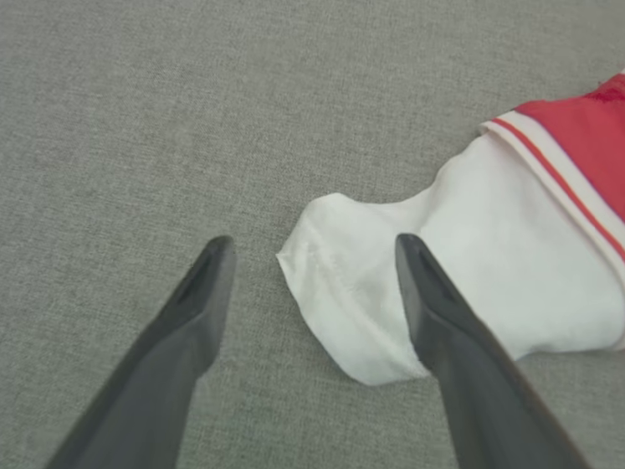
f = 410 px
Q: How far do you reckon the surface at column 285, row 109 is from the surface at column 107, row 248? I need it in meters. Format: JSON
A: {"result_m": 0.090}
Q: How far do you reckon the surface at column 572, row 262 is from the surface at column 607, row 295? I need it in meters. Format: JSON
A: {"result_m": 0.014}
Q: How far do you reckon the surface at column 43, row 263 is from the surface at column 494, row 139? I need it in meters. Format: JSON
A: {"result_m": 0.175}
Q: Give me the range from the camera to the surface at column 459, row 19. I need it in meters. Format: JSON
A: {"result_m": 0.211}
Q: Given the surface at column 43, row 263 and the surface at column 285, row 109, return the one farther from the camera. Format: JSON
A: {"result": "surface at column 285, row 109"}
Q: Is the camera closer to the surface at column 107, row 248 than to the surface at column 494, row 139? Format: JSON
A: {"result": true}
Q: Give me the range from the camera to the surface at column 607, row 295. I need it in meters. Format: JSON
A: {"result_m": 0.136}
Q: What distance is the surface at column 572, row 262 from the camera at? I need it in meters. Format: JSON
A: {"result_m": 0.140}
